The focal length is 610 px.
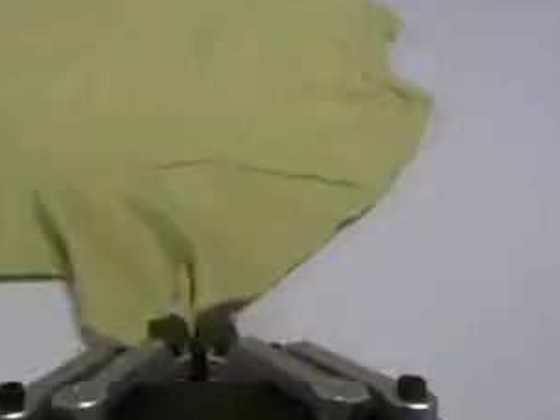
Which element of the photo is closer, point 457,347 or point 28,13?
point 457,347

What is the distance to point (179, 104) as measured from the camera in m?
0.379

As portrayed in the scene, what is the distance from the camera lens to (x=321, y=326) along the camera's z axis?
24.0 cm

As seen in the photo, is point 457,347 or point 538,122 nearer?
point 457,347

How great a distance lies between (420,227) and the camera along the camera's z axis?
0.976ft

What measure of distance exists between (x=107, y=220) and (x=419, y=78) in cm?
25.3

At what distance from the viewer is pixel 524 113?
40.2cm

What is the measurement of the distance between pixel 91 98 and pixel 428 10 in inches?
12.47

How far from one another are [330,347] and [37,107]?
24.3 cm

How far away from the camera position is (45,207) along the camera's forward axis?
27.9cm

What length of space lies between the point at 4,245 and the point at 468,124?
0.901 feet

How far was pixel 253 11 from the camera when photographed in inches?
20.52

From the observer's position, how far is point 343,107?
38.6 centimetres

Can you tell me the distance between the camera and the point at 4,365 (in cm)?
21.0

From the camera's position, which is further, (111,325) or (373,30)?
(373,30)

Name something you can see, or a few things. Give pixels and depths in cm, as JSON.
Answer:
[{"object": "shirt", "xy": [116, 109], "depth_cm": 36.7}]

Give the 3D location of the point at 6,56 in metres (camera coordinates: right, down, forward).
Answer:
(-0.202, -0.114, 0.423)

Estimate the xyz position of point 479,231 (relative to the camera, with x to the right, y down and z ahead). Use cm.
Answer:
(9.0, 1.0, 30.0)
